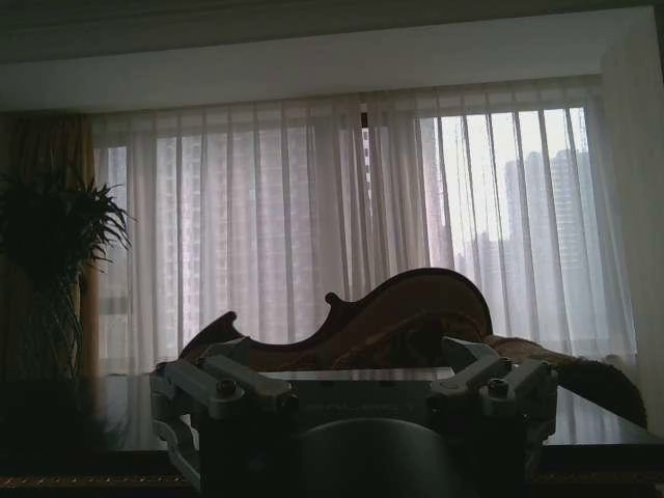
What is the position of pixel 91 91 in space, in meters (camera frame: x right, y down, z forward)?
(-1.418, -0.959, 2.409)

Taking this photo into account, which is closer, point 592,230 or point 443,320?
point 443,320

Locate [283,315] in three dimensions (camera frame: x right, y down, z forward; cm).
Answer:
(-29.5, 42.8, 269.9)

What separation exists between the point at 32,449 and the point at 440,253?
2.46 m

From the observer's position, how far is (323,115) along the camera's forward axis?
110.85 inches

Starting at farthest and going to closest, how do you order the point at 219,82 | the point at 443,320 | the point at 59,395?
the point at 219,82, the point at 443,320, the point at 59,395

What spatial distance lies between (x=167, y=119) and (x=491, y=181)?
2.30m

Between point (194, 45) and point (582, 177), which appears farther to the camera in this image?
point (582, 177)

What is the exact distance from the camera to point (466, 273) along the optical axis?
264.7 cm

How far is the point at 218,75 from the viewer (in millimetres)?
2294

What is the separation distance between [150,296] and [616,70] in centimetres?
307.7

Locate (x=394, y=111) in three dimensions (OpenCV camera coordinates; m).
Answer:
(0.460, -0.971, 2.803)

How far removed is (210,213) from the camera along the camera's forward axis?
9.184ft

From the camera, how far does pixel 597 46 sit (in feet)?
7.07

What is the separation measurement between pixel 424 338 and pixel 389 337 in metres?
0.15

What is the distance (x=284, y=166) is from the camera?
279.3 centimetres

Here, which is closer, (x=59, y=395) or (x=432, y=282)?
(x=59, y=395)

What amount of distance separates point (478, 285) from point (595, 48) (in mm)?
1472

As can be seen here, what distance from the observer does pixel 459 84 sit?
9.141 ft

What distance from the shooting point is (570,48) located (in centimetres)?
216.0

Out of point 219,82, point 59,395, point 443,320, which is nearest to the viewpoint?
point 59,395

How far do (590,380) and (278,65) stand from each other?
2.04m

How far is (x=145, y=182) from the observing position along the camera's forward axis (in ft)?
9.39
